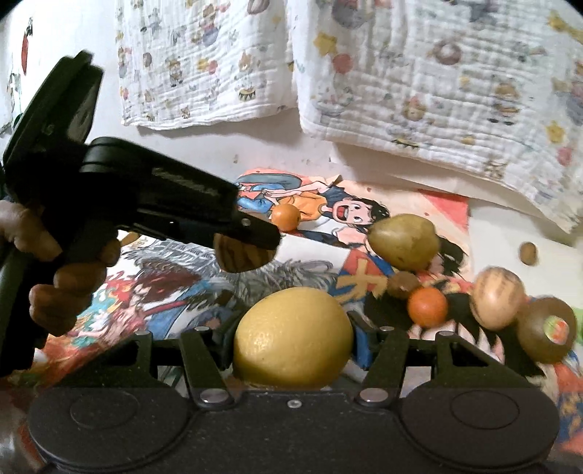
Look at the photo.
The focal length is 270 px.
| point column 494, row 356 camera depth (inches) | 7 |
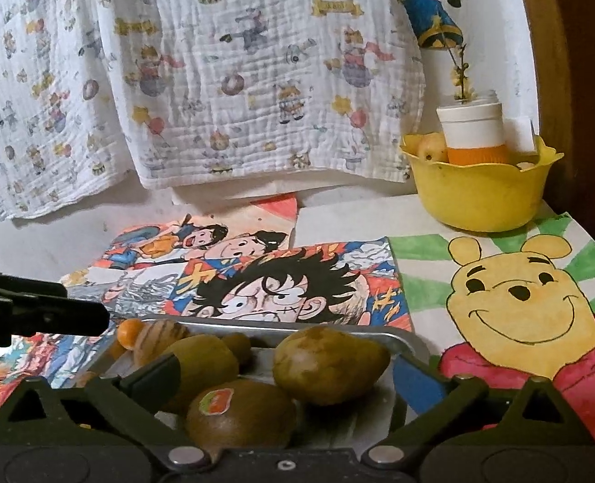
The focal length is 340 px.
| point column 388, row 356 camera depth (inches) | 8 |
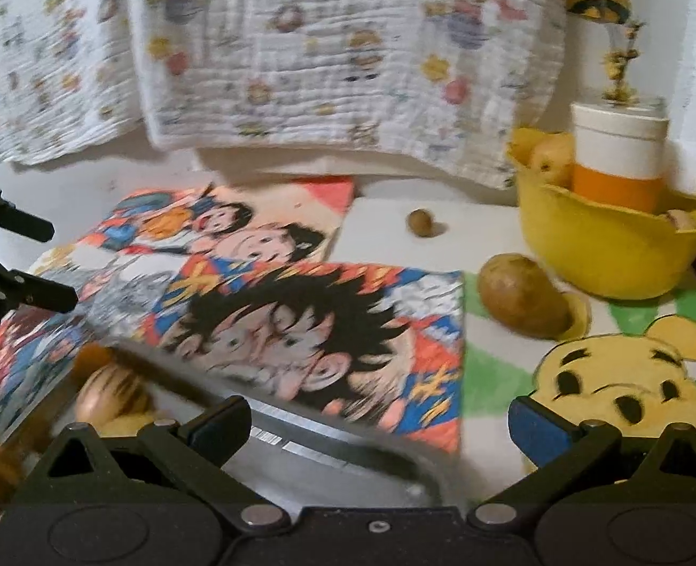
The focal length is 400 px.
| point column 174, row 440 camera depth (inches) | 3 |
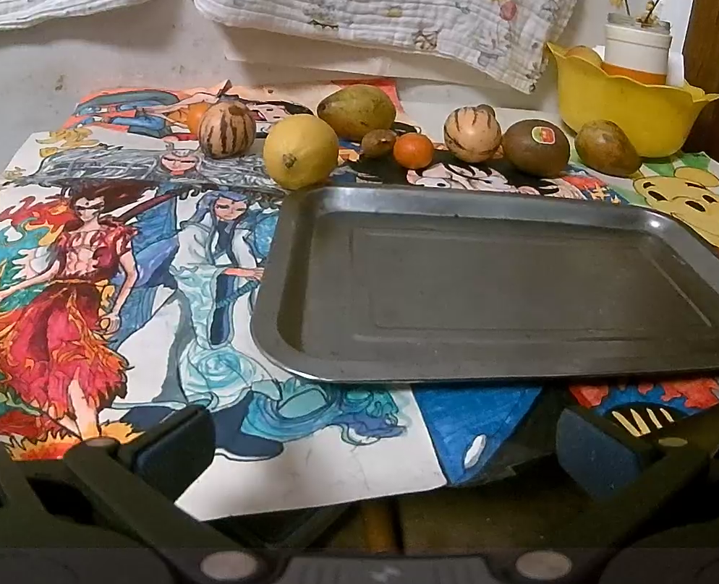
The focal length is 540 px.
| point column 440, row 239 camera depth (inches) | 14 |
